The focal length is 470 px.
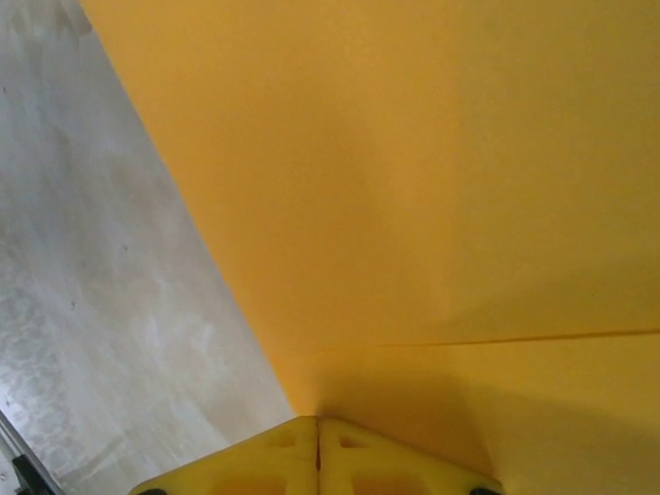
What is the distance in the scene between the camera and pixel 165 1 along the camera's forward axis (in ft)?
0.28

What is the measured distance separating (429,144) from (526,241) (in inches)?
0.66

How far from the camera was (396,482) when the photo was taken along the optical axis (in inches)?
2.75

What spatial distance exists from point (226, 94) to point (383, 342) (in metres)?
0.05

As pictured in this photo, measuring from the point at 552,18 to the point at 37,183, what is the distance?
0.18 meters

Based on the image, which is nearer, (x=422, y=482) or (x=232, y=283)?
(x=422, y=482)

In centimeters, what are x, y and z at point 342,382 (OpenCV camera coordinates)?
(0.2, 2.5, 8.4)

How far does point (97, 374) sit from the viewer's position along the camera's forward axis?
0.617ft

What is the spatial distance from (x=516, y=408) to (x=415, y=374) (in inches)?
0.61

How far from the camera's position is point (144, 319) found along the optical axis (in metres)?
0.14

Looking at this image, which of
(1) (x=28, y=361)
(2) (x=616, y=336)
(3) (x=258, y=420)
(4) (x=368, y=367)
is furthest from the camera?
(1) (x=28, y=361)

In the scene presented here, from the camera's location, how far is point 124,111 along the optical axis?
0.11 meters

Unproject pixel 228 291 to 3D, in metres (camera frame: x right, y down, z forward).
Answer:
(-0.023, 0.010, 0.102)

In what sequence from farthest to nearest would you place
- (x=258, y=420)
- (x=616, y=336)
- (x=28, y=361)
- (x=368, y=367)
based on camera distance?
(x=28, y=361) → (x=258, y=420) → (x=368, y=367) → (x=616, y=336)

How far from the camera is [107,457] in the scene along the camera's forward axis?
21.5cm

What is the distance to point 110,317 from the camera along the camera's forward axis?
0.16 m

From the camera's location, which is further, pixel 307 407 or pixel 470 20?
pixel 307 407

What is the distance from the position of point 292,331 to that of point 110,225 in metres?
0.08

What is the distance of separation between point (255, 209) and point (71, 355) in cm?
17.0

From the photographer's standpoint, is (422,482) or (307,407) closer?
(422,482)

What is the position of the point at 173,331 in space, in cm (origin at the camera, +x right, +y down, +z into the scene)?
(-4.3, 2.3, 12.7)

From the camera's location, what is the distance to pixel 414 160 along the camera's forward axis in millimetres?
62

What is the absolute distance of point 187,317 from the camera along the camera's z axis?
0.389 ft
